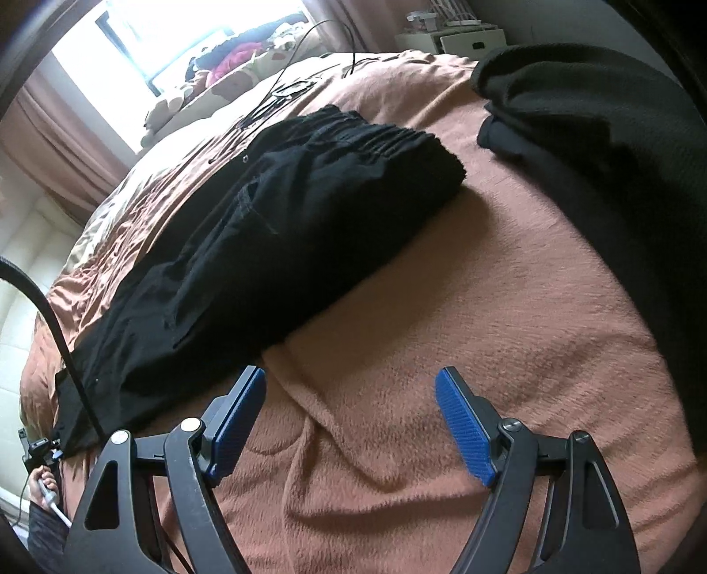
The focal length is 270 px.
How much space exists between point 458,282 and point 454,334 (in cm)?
3.0

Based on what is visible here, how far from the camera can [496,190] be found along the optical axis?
160 millimetres

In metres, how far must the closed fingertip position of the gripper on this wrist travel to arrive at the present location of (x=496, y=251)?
0.104

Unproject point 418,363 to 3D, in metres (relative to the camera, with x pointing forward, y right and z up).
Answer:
(0.124, 0.033, -0.031)

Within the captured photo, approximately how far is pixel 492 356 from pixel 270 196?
142 mm

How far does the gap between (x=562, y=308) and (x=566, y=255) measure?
35 mm

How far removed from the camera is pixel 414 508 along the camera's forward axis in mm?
87

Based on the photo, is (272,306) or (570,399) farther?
(272,306)

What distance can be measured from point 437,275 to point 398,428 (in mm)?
82

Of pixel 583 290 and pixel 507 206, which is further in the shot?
pixel 507 206

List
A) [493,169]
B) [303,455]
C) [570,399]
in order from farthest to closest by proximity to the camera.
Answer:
[493,169]
[303,455]
[570,399]

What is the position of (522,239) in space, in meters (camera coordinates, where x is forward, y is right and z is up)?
(0.135, 0.101, 0.033)

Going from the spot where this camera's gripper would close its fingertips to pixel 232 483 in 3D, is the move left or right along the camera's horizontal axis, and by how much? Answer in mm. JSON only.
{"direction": "left", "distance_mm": 67}

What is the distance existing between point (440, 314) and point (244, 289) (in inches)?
4.00

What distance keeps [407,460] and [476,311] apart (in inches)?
3.04

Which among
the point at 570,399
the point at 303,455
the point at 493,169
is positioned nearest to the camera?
the point at 570,399

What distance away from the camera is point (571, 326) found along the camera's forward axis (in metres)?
0.099

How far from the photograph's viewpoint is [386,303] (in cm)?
14.8

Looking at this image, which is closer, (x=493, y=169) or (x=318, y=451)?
(x=318, y=451)

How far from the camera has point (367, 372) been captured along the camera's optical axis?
0.431 feet

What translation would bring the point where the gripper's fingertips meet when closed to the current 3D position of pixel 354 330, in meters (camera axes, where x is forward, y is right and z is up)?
(0.018, 0.002, 0.019)

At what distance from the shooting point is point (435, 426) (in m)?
0.104

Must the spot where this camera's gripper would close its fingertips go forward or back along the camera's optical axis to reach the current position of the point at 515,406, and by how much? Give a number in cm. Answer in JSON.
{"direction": "back", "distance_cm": 3.3}

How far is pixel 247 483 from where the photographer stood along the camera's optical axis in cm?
12.0

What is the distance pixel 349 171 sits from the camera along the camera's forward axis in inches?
5.79

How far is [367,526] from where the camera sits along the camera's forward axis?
3.51 inches

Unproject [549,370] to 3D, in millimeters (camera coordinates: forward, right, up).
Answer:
(96, 90, -33)
